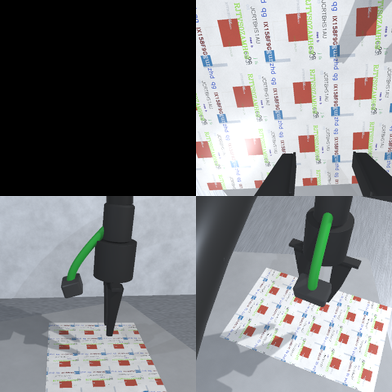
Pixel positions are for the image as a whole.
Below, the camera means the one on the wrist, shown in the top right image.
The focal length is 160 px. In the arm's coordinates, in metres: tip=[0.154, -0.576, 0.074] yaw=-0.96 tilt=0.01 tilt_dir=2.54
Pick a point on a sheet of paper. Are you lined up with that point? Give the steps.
Sheet of paper: pixel (315, 84)
Where the gripper would land: (317, 113)
Gap right in the image ≈ -0.002 m
Gap up in the image ≈ 0.030 m
Image right, in the arm's axes = (cos(yaw), sin(yaw)) = (cos(-0.96), sin(-0.96)) = (0.574, -0.819)
Image up, in the arm's axes = (-sin(yaw), cos(yaw)) = (0.819, 0.574)
Move = gap right × image right + gap up × image up = -0.002 × (0.574, -0.819) + 0.030 × (0.819, 0.574) = (0.023, 0.019) m
New position = tip + move = (0.154, -0.576) + (0.023, 0.019) = (0.177, -0.557) m
Distance to move = √(0.023² + 0.019²) = 0.030 m
Lined up (within 0.02 m)? 0.030 ≥ 0.02, so no
